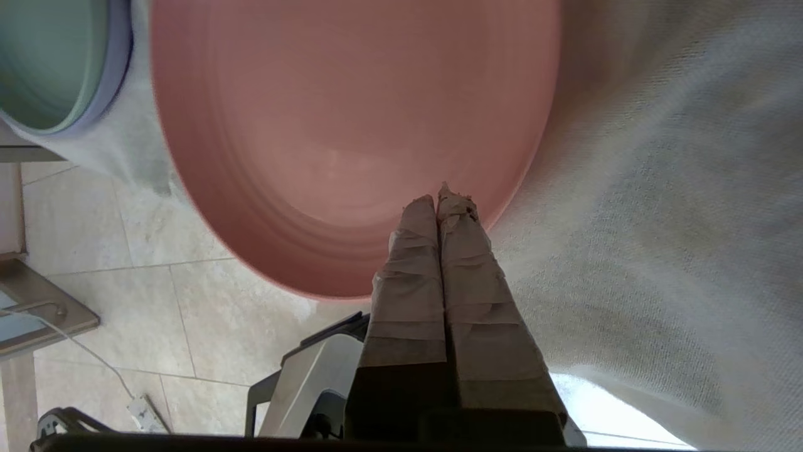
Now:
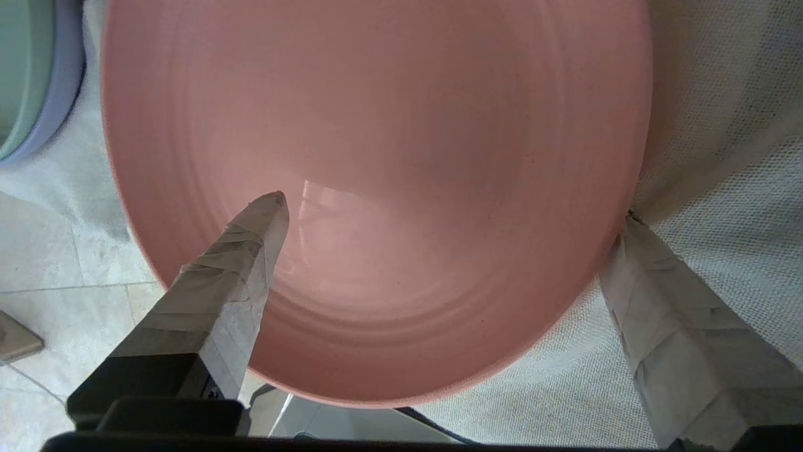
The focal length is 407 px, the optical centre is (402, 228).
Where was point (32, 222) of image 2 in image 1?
[87, 209]
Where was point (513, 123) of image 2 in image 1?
[476, 62]
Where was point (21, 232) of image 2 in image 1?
[78, 218]
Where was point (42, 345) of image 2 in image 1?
[99, 322]
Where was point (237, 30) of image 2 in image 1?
[254, 0]
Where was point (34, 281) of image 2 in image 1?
[90, 263]
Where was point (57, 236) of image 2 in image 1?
[108, 222]
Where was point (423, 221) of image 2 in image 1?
[407, 152]
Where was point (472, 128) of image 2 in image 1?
[443, 69]
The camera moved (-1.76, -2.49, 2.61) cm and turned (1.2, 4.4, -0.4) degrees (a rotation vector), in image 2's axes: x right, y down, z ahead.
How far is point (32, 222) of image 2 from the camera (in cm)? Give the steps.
Same point in image 1: (87, 209)
Lens distortion: small
Without the rotation = (87, 209) rotated by (-1.2, -4.4, 0.4) degrees = (34, 214)
Parallax in y = 214 − 222 = -8 px, too small to triangulate
Depth ≈ 116.8 cm
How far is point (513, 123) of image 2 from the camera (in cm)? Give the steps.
Same point in image 1: (476, 62)
Lens distortion: small
Without the rotation = (476, 62) rotated by (-1.2, -4.4, 0.4) degrees = (445, 74)
Parallax in x = 445 − 513 = -68 px
Pixels from centre = 445 − 402 = 43 px
Depth = (focal length × move right − pixels from centre × move ahead) / parallax = (407 × (-1.76) − 43 × 2.61) / (-68) = (-716.32 − 112.23) / (-68) = -828.55 / (-68) = 12.2 cm
